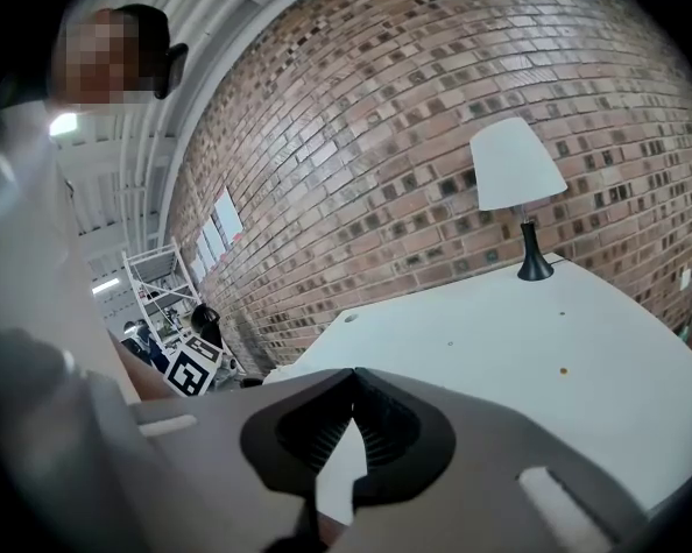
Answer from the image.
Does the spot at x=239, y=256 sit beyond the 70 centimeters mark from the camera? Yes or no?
yes
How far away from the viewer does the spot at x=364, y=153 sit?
51.4 centimeters
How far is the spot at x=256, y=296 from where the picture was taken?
107.2 centimeters
